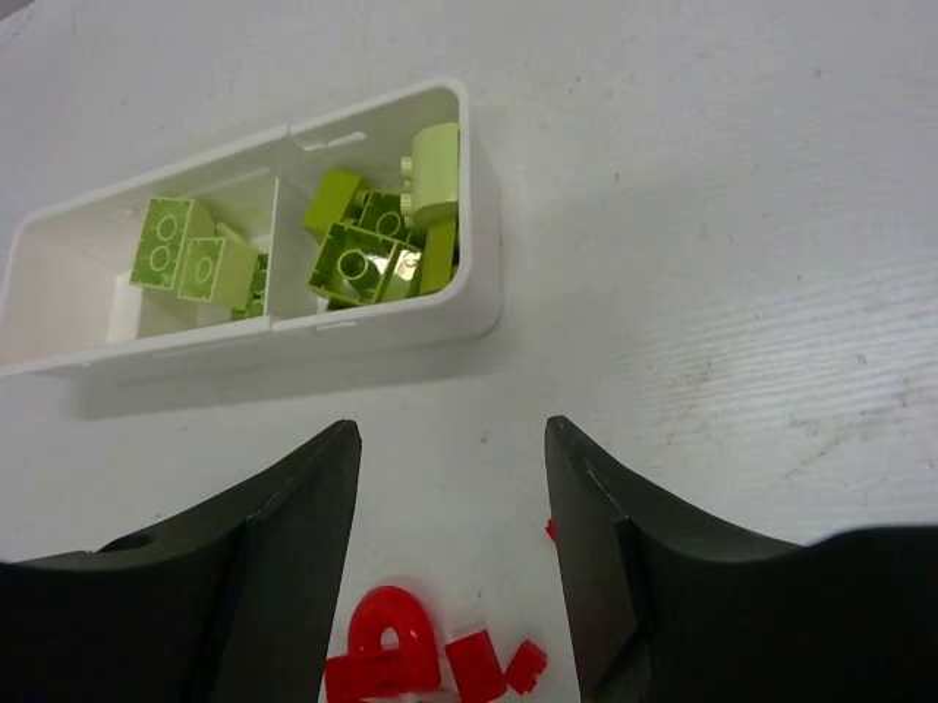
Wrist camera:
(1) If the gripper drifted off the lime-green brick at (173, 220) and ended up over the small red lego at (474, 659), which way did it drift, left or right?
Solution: right
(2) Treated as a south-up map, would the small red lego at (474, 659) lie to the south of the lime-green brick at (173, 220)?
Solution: no
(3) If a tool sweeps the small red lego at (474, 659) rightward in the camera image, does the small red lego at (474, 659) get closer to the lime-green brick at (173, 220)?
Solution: no
